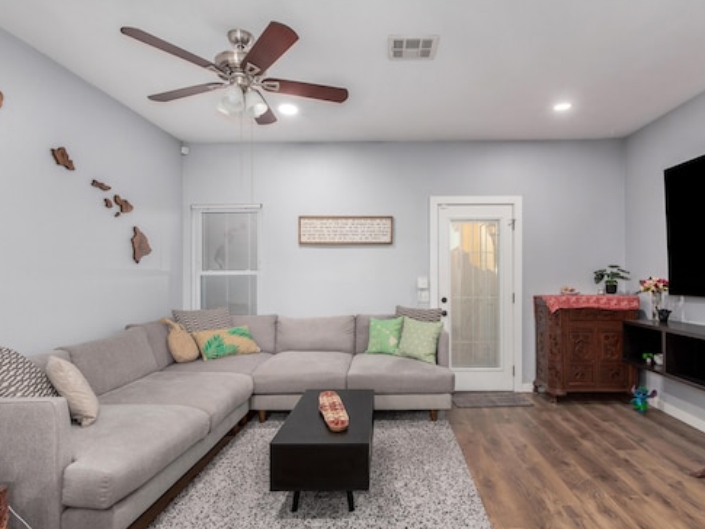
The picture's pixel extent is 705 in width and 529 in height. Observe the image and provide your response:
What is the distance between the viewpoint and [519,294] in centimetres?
412

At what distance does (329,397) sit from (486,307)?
7.63 feet

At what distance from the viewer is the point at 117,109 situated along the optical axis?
3.59 meters

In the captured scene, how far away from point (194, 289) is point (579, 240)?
4.23 m

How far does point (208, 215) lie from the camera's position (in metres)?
4.63

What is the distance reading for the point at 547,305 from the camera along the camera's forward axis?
12.4ft

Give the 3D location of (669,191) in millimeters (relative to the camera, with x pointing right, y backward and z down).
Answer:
(2698, -3190, -623)

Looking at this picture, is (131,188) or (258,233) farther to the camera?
(258,233)

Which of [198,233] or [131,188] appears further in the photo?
[198,233]

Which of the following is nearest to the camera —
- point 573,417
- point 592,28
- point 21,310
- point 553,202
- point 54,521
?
point 54,521

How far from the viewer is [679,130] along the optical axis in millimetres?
3254

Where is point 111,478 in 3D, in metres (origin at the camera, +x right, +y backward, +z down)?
(-1.00, -1.75, 0.91)

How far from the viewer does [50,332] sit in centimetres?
287

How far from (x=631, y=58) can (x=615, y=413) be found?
2870mm

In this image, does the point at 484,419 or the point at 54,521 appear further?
the point at 484,419

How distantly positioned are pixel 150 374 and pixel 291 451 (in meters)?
1.88

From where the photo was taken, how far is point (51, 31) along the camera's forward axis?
260 cm

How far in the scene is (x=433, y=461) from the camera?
101 inches

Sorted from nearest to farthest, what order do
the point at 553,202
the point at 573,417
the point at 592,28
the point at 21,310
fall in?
the point at 592,28, the point at 21,310, the point at 573,417, the point at 553,202

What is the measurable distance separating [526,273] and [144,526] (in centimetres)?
379

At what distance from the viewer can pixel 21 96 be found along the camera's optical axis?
2.71 meters

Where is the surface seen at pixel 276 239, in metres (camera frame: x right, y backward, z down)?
(-0.80, -4.48, -0.27)

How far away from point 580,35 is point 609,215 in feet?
7.87
